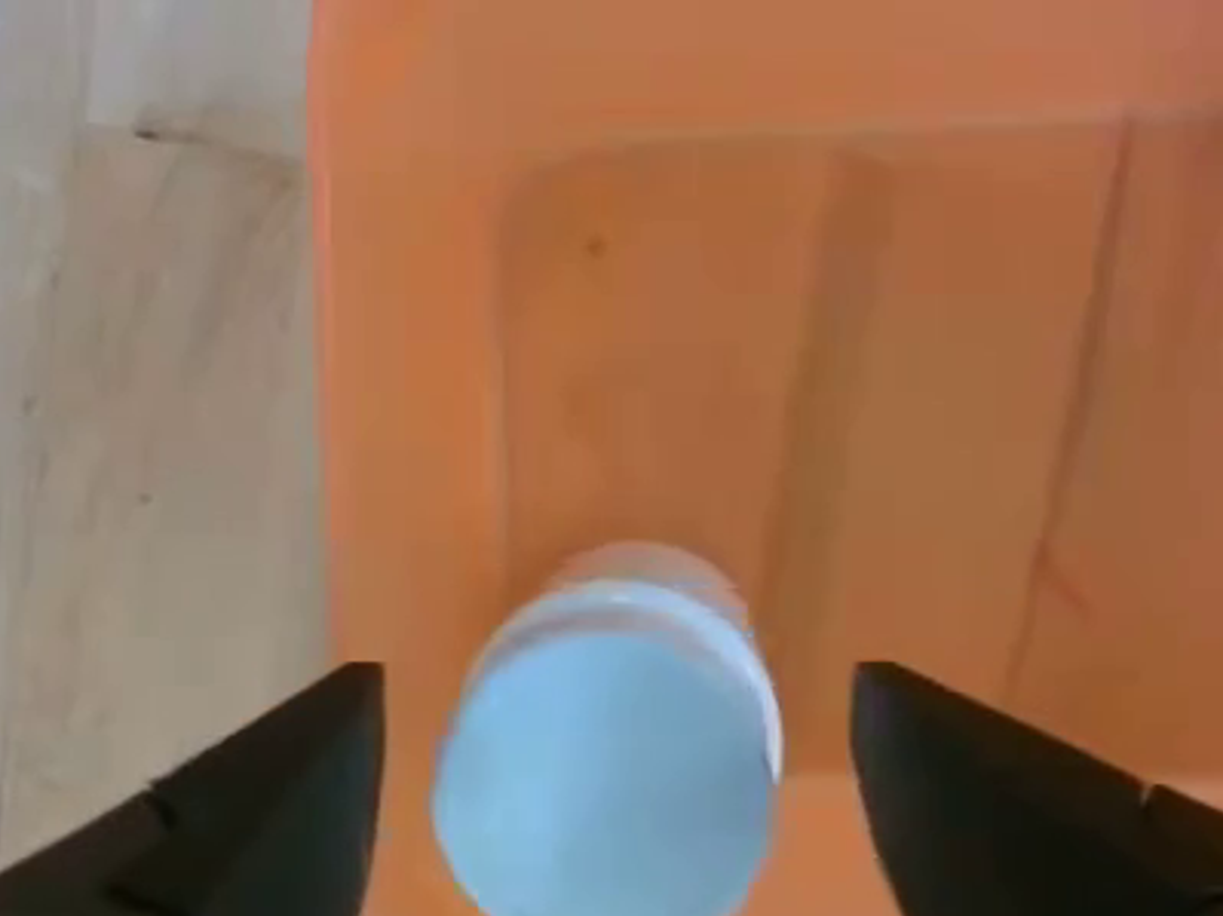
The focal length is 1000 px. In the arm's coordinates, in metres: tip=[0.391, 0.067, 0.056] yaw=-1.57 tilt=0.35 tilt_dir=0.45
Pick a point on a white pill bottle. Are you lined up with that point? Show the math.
White pill bottle: at (599, 779)
Going straight down, the gripper lands at: (645, 717)
Offset right in the image ≈ -0.004 m
Offset up in the image ≈ -0.005 m
Image right, in the arm's axes = (cos(yaw), sin(yaw)) = (cos(-1.57), sin(-1.57)) = (0.001, -1.000)
Image up, in the arm's axes = (-sin(yaw), cos(yaw)) = (1.000, 0.001)
Move = offset right * image right + offset up * image up = -0.004 * (0.001, -1.000) + (-0.005) * (1.000, 0.001) = (-0.005, 0.004) m
New position = tip + move = (0.391, 0.067) + (-0.005, 0.004) = (0.386, 0.071) m
Length of the move = sqrt((-0.005)^2 + 0.004^2) = 0.006 m
Lined up (within 0.02 m)? 0.006 < 0.02, so yes
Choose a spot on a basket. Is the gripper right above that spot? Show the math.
Basket: at (1104, 402)
Going straight down, the gripper lands at: (645, 717)
Offset right in the image ≈ 0.070 m
Offset up in the image ≈ 0.040 m
Image right, in the arm's axes = (cos(yaw), sin(yaw)) = (cos(-1.57), sin(-1.57)) = (0.001, -1.000)
Image up, in the arm's axes = (-sin(yaw), cos(yaw)) = (1.000, 0.001)
Move = offset right * image right + offset up * image up = 0.070 * (0.001, -1.000) + 0.040 * (1.000, 0.001) = (0.040, -0.070) m
New position = tip + move = (0.391, 0.067) + (0.040, -0.070) = (0.431, -0.003) m
Length of the move = sqrt(0.040^2 + (-0.070)^2) = 0.081 m
Lined up (within 0.02 m)? 0.081 >= 0.02, so no
